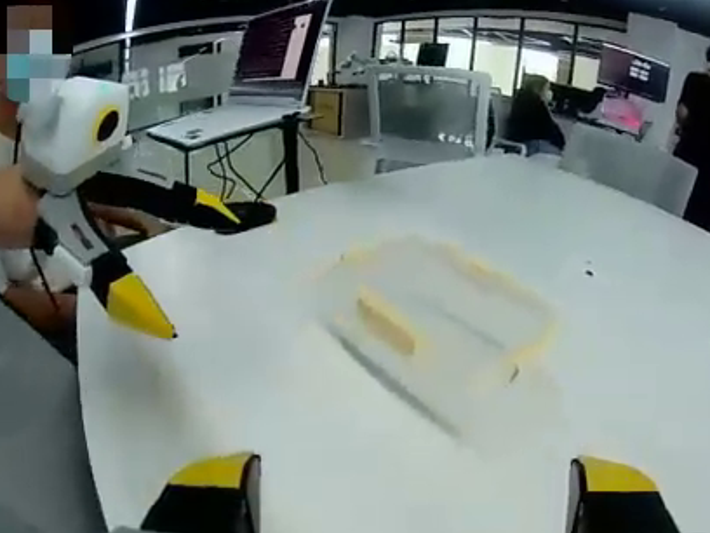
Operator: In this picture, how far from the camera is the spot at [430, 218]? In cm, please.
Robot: 56.9 centimeters
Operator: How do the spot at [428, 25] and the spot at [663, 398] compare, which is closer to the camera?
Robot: the spot at [663, 398]
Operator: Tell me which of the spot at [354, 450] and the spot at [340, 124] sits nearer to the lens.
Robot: the spot at [354, 450]
